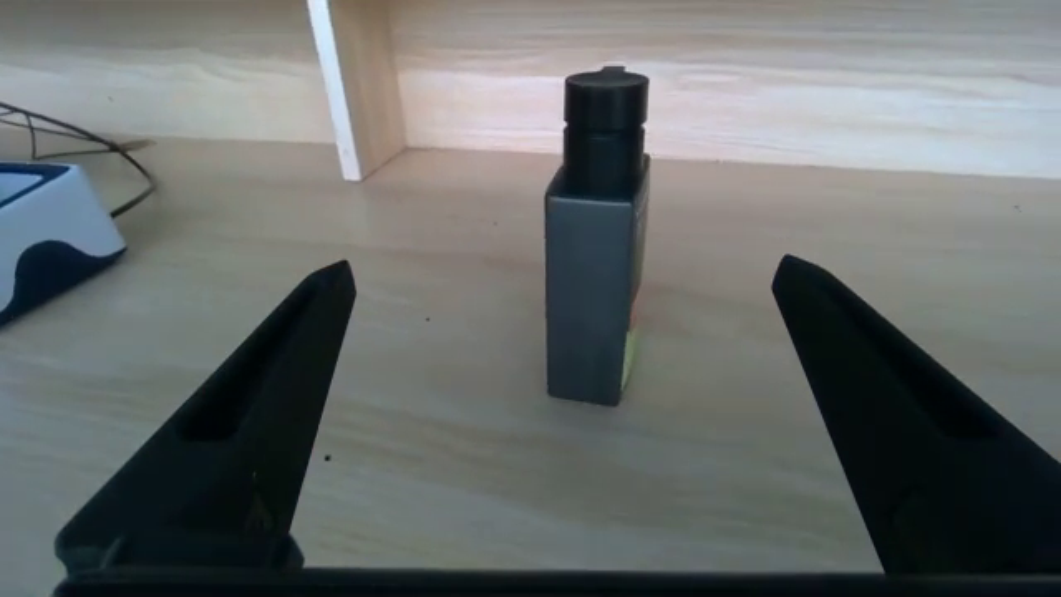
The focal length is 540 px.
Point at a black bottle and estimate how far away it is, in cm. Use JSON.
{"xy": [599, 188], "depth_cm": 20.5}
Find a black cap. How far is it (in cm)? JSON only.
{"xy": [605, 93], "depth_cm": 19.2}
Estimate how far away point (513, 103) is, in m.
0.508
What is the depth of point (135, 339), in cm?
30.5
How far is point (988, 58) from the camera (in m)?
0.404
